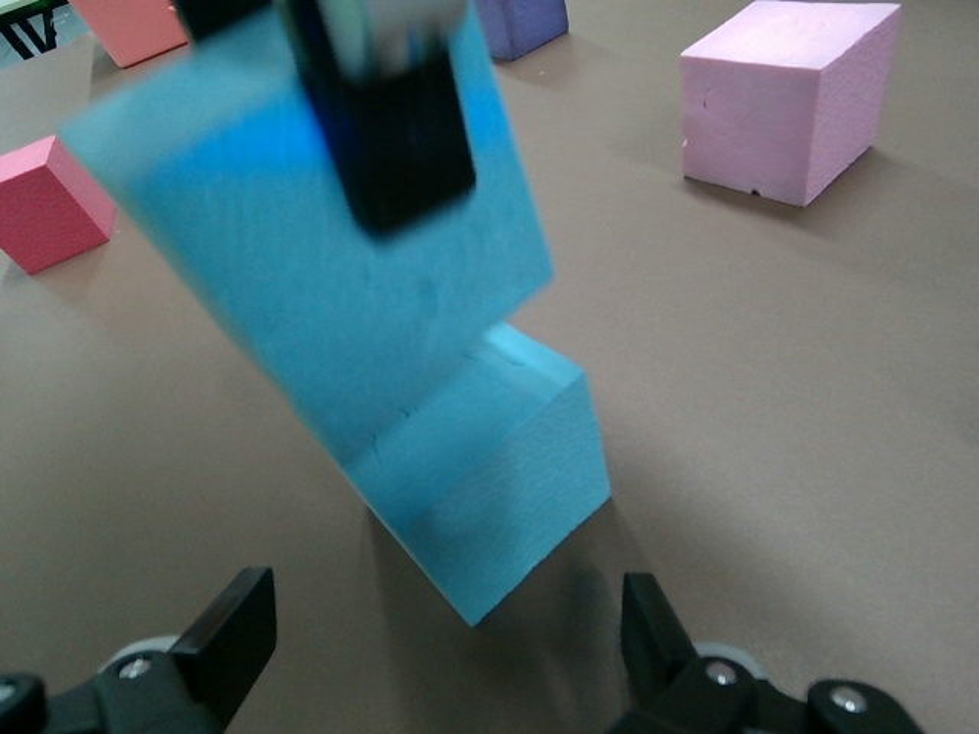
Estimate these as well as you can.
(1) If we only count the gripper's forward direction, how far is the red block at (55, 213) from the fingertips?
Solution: Approximately 0.246 meters.
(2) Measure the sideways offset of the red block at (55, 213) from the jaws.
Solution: 0.278 meters to the left.
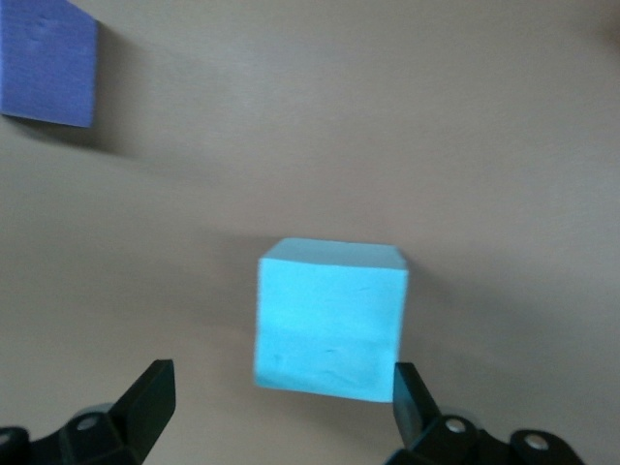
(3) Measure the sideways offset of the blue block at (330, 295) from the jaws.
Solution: 0.019 meters to the right.
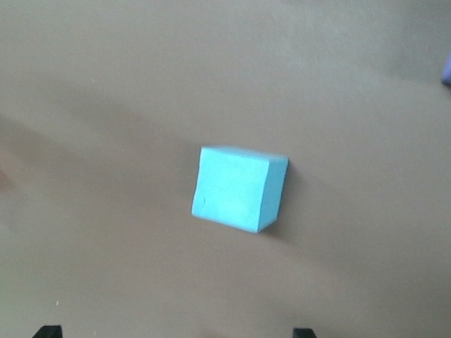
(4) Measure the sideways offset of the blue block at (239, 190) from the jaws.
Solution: 0.038 meters to the right.
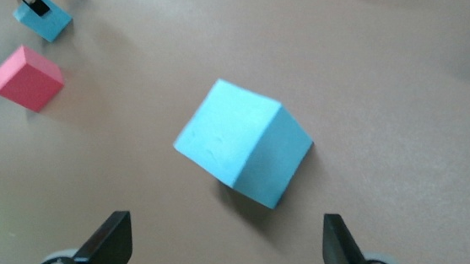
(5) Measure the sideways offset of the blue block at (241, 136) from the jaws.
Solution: 0.005 meters to the right.
